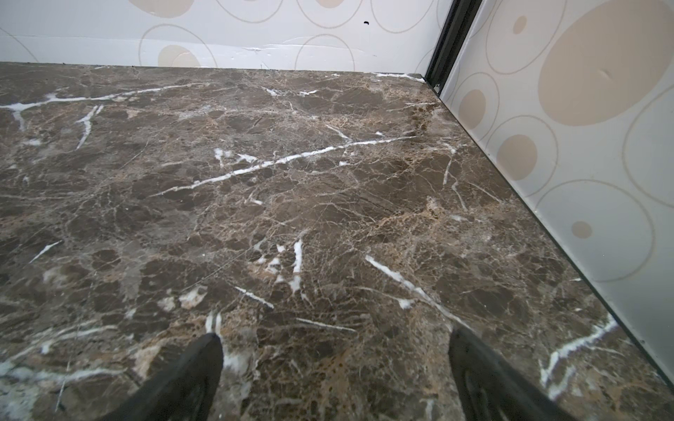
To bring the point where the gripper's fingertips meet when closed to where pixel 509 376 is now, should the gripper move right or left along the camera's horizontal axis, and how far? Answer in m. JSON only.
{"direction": "right", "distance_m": 0.051}

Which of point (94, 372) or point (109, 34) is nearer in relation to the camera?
point (94, 372)

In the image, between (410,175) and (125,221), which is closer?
(125,221)

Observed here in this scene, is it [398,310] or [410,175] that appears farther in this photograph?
[410,175]

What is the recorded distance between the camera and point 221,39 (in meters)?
0.348

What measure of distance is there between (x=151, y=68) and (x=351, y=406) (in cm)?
42.2

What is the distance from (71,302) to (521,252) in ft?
1.089

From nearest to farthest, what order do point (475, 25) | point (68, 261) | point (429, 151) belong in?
point (68, 261)
point (429, 151)
point (475, 25)

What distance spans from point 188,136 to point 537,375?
34.4cm

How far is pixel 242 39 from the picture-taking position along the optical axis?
354mm

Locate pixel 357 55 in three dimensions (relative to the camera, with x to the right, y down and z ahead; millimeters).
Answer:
(35, -242, 400)

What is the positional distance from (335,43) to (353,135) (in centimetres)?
20.0

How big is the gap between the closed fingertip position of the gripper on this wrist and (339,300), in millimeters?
71

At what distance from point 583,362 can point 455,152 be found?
0.664 feet

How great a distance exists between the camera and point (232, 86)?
0.311 metres

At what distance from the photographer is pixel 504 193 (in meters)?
0.248

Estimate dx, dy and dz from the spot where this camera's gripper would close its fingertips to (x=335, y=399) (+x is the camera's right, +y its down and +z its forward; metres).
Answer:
(0.000, 0.050, 0.038)

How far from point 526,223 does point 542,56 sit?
203 mm

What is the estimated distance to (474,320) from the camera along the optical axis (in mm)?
167

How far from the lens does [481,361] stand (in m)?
0.075

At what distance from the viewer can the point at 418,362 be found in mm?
148

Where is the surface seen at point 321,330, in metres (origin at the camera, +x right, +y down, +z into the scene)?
(-0.010, 0.074, 0.153)

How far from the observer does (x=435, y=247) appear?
200mm

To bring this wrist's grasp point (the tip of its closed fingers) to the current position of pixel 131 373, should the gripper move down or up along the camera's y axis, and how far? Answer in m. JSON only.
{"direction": "down", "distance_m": 0.034}

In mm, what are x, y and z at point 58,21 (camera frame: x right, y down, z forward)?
(-354, -223, 301)

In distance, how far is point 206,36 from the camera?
343 millimetres

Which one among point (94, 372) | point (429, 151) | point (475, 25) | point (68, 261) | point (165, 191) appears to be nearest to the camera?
point (94, 372)
